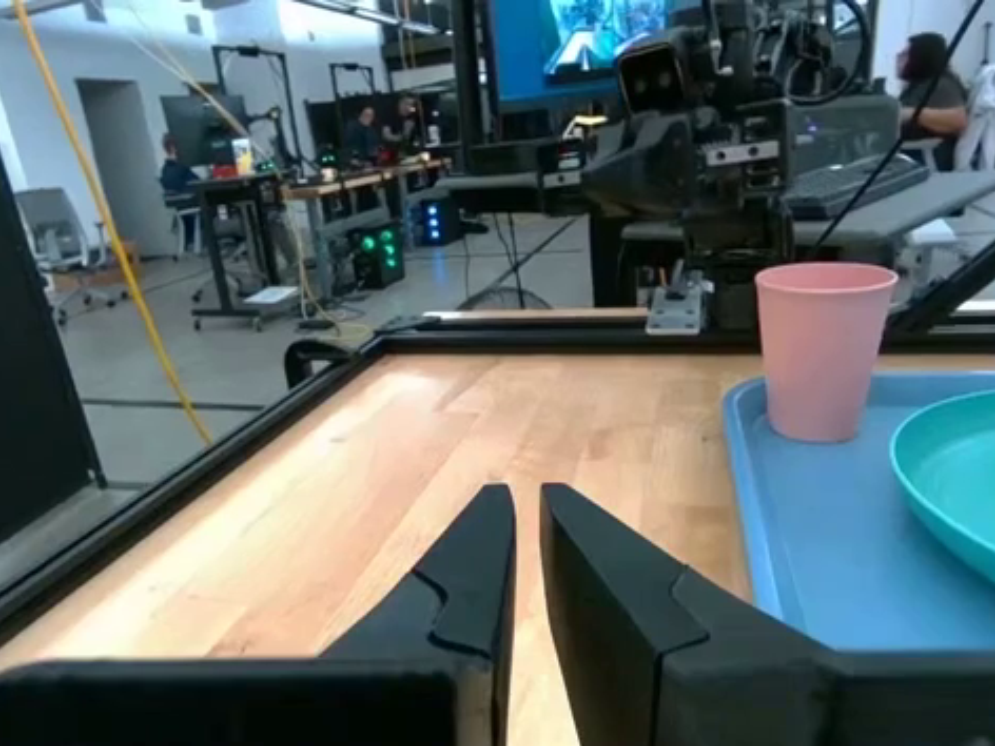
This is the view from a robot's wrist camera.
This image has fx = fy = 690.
Input: Suppose you trimmed away the left half of the picture. Would most of the pink cup remain?
Options: no | yes
Output: yes
Input: Relative to the pink cup, is steering to the right a move away from or toward it?
Options: toward | away from
Output: toward
